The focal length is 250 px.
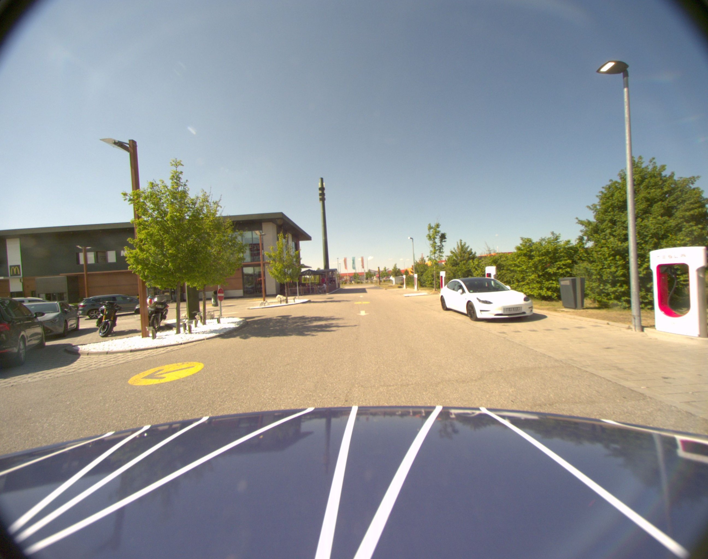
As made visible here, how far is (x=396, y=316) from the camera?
1061 cm

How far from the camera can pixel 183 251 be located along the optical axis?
7.29 metres

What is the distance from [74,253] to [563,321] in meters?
45.5

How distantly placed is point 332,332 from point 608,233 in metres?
11.9

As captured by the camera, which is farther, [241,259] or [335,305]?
[335,305]

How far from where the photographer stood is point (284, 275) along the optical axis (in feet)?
57.2

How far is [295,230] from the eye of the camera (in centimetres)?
3423

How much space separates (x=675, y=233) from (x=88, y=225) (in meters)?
44.3

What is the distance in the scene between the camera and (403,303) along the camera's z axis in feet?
51.6

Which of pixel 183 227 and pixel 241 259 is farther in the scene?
pixel 241 259

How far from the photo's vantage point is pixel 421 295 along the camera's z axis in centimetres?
2027

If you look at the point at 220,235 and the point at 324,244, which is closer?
the point at 220,235

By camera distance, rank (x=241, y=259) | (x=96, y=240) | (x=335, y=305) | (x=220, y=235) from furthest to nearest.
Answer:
(x=96, y=240), (x=335, y=305), (x=241, y=259), (x=220, y=235)

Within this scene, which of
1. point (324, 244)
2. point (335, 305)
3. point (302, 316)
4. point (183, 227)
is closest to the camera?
point (183, 227)

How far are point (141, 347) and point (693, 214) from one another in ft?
60.9

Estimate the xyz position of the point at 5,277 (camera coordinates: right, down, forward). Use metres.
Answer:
(-39.54, -0.51, 28.06)

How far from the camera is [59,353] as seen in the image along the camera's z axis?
7104 millimetres

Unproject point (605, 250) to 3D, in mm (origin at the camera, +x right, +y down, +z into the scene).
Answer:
(8132, -1043, 8091)

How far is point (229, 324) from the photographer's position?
9.78m

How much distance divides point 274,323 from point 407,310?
622 cm

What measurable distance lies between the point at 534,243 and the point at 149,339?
1634 cm

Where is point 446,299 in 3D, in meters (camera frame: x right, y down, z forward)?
(3.95, 0.74, 10.78)

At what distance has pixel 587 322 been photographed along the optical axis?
7.06 metres
